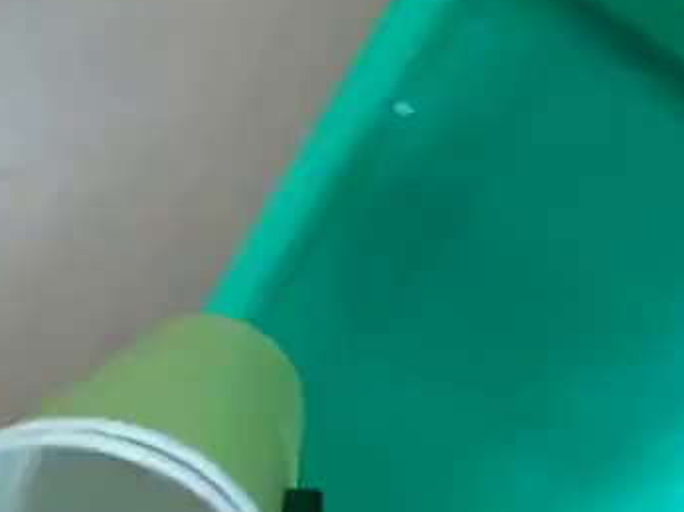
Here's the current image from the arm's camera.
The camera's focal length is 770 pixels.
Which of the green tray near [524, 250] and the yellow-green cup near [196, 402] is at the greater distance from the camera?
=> green tray
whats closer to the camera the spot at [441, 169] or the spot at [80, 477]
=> spot at [80, 477]
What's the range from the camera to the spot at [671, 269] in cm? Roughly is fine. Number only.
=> 28
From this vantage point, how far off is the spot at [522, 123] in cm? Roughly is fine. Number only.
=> 27
